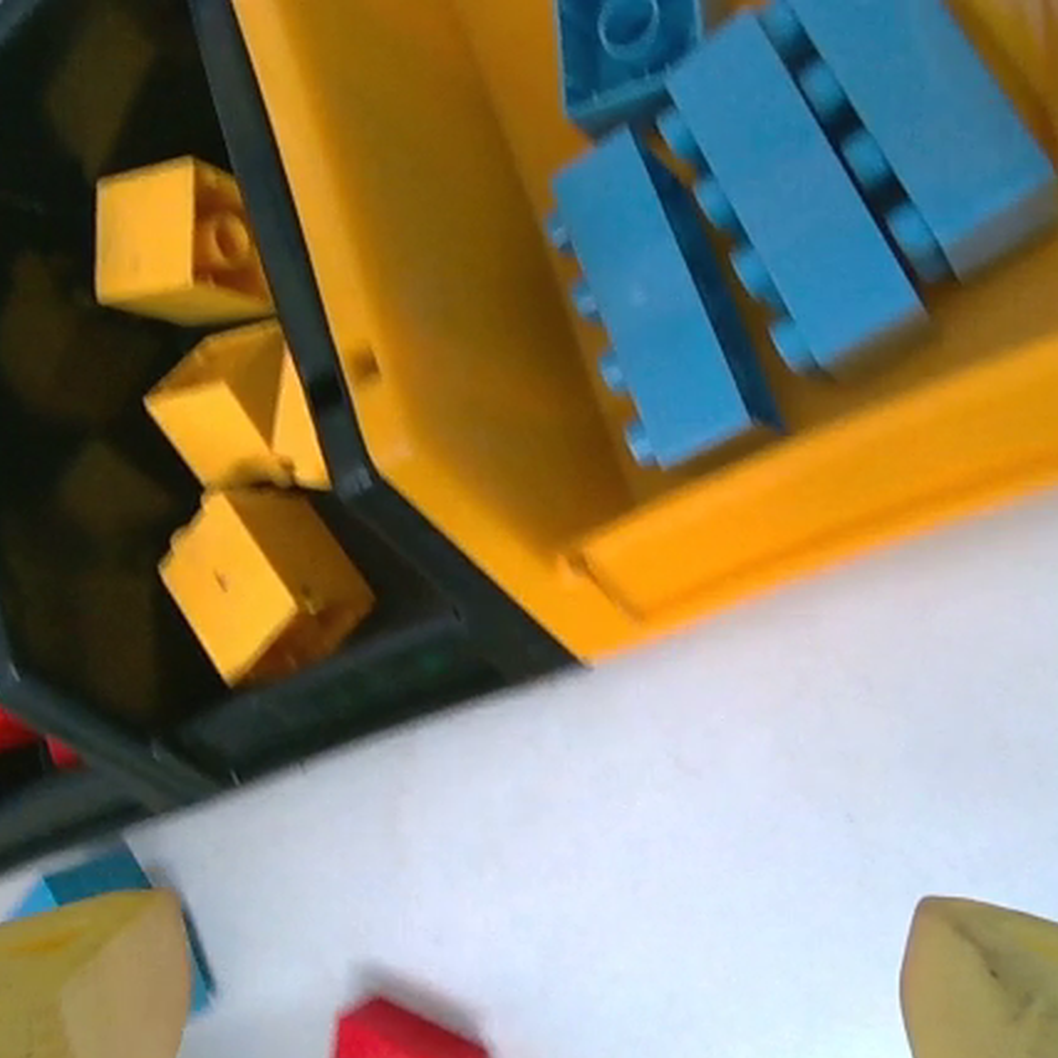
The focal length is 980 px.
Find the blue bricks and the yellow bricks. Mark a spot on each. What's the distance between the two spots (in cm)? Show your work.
Blue bricks: at (786, 224), depth: about 17.0 cm
Yellow bricks: at (253, 583), depth: about 23.9 cm
Gap across the image: about 12.9 cm
Depth gap = 23.9 - 17.0 = 6.9 cm
Distance = sqrt(gap across the image^2 + depth gap^2) = sqrt(12.9^2 + 6.9^2) = 14.6 cm
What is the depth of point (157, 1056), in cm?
8.8
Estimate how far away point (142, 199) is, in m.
0.255
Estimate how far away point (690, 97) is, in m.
0.179
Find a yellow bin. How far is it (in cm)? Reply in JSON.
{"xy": [873, 484], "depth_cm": 16.0}
